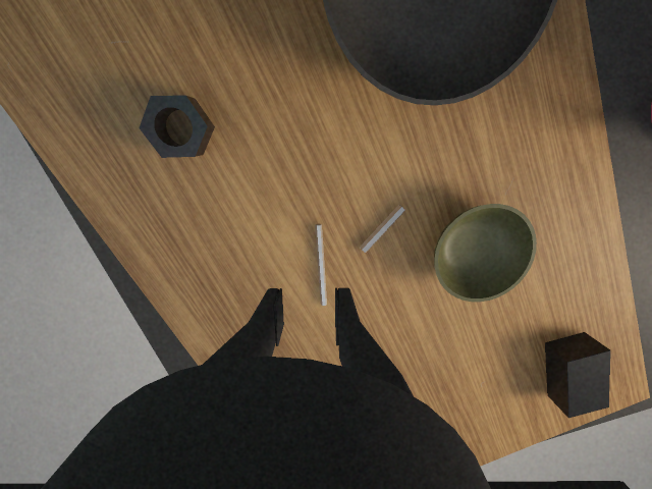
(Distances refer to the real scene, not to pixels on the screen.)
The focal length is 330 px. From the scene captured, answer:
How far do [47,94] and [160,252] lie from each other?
0.129 meters

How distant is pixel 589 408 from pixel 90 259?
56.96 inches

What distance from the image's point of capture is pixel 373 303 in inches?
11.55

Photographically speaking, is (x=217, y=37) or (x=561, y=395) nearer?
(x=217, y=37)

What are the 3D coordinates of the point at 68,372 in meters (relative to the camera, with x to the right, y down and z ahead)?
(-1.068, 0.531, 1.360)

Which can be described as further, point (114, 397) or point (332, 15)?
point (114, 397)

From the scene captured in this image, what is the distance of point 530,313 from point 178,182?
33.0cm

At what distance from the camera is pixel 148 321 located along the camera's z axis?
28.3 centimetres

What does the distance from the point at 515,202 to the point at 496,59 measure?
0.375 ft

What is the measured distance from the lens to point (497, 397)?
1.115 ft

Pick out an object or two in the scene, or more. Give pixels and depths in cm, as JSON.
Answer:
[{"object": "block", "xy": [578, 374], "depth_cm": 29.9}, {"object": "bowl", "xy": [485, 252], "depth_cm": 28.1}, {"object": "nut", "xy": [160, 132], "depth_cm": 22.4}]

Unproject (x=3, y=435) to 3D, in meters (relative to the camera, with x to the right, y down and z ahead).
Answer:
(-1.414, 0.838, 1.436)

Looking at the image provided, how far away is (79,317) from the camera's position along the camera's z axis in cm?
128.6

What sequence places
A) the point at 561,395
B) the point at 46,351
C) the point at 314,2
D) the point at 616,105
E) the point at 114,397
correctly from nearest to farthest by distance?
the point at 314,2 < the point at 616,105 < the point at 561,395 < the point at 46,351 < the point at 114,397

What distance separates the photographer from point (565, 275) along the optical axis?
29.9 cm

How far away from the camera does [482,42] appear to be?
22.1 cm

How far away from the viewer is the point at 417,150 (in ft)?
0.832

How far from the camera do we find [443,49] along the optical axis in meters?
0.228
